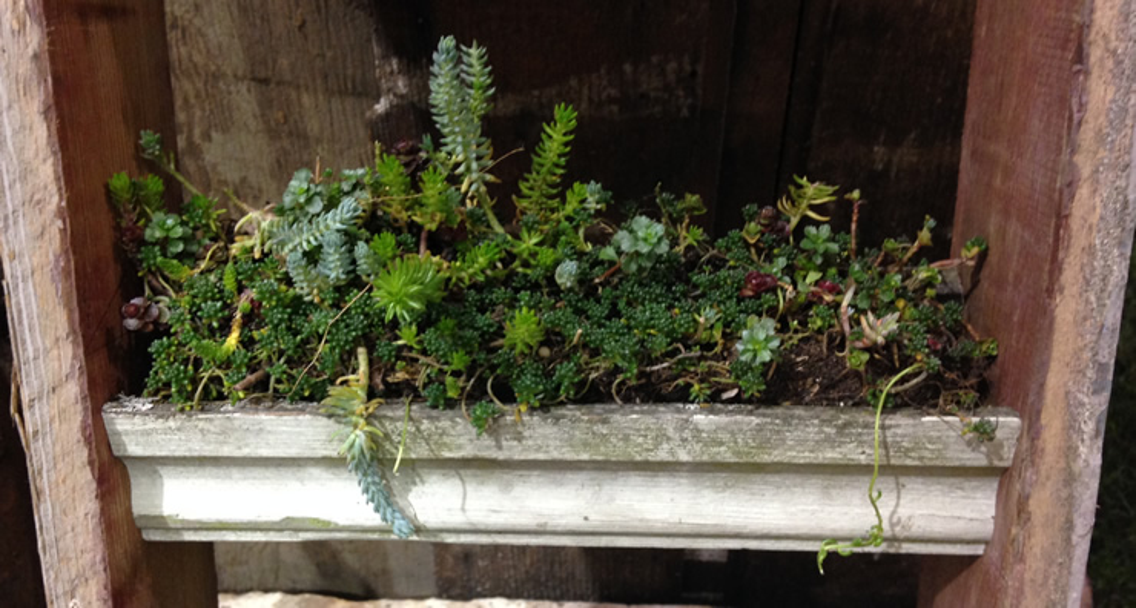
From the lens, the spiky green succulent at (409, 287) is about 529 millimetres away.
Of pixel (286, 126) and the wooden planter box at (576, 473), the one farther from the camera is pixel (286, 126).
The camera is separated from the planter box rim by 561 millimetres.
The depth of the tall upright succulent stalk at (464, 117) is 575 millimetres.
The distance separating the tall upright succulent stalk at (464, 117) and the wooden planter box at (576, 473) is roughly 185 millimetres.
